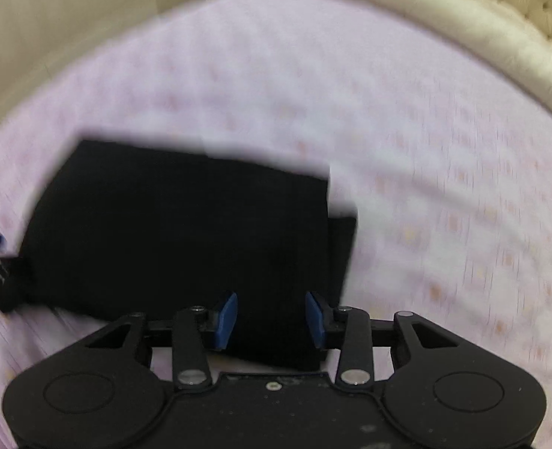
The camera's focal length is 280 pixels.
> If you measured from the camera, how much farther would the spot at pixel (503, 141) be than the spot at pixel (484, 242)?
4.2 inches.
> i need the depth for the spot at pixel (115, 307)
6.9 inches.
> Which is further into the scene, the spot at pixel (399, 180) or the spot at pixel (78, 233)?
The spot at pixel (399, 180).
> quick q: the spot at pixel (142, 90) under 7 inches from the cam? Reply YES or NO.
NO.
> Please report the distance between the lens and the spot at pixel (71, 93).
13.8 inches.
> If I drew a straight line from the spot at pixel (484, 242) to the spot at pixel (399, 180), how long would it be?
4.9 inches.
